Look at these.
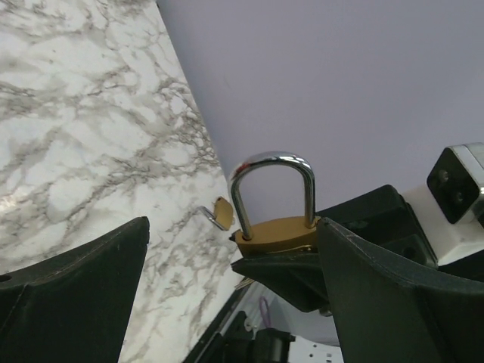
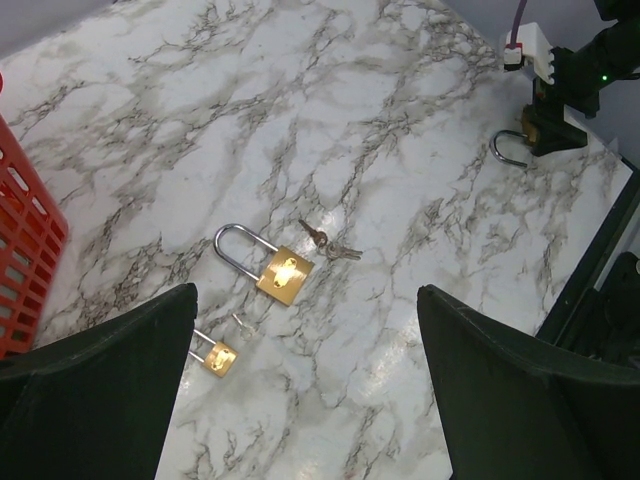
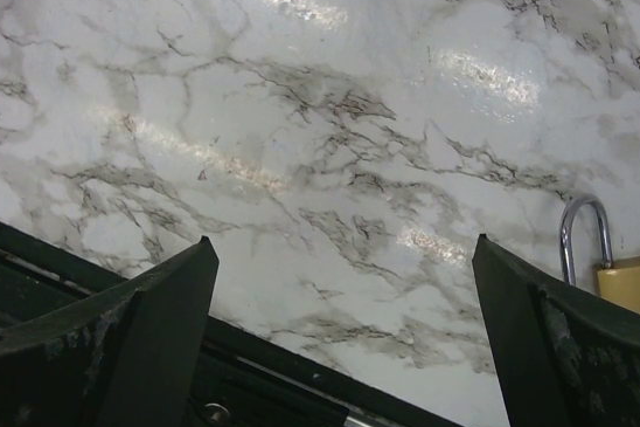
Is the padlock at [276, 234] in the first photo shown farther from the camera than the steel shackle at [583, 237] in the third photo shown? no
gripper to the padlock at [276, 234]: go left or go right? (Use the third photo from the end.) right
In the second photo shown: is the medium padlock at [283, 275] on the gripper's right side no
